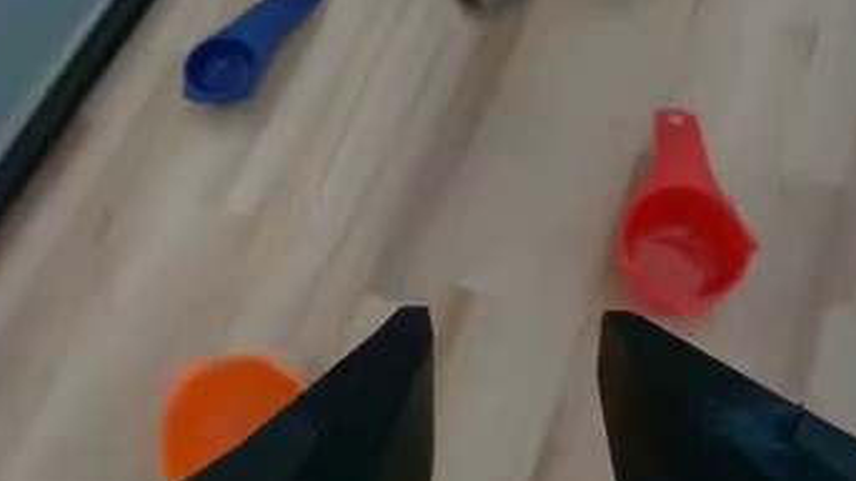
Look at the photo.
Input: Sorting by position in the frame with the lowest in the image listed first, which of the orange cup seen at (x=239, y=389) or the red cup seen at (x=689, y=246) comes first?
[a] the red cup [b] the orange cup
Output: b
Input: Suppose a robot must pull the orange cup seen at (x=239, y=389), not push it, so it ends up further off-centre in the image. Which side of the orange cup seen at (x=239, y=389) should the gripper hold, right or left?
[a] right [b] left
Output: b
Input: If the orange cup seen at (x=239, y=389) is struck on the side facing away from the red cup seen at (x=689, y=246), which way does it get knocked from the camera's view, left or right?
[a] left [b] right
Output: b
